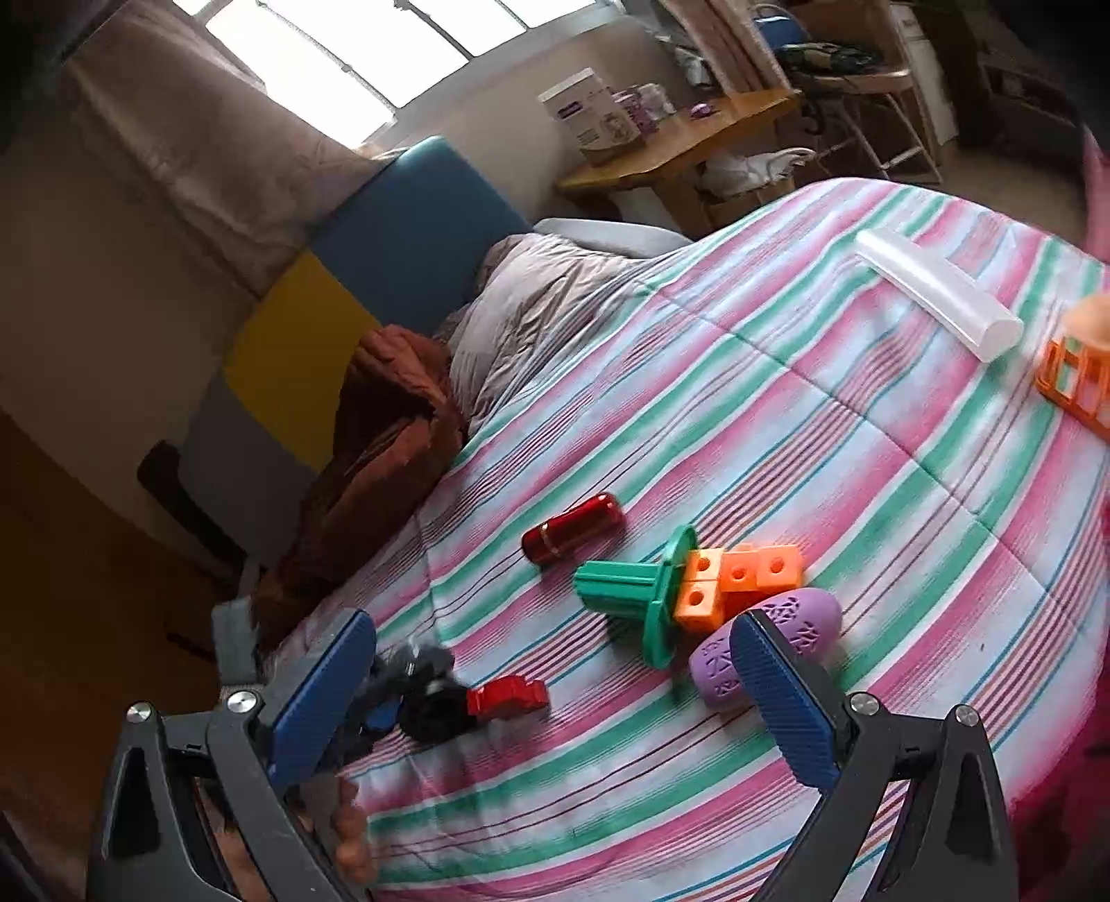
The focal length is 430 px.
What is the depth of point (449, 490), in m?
0.421
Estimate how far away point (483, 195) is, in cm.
73.7
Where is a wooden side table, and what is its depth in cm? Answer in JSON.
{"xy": [680, 139], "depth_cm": 62.4}
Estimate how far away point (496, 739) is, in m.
0.237
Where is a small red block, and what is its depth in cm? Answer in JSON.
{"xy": [507, 698], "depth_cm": 21.9}
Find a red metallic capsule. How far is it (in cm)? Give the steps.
Position in the image: (573, 531)
Endpoints: (524, 555), (620, 506)
Apparent span = sqrt((620 - 524)^2 + (555 - 506)^2) = 108 px
Physical span: about 7.3 cm
Distance = focal length * physical span / apparent span = 430 * 7.3 / 108 = 29.1 cm
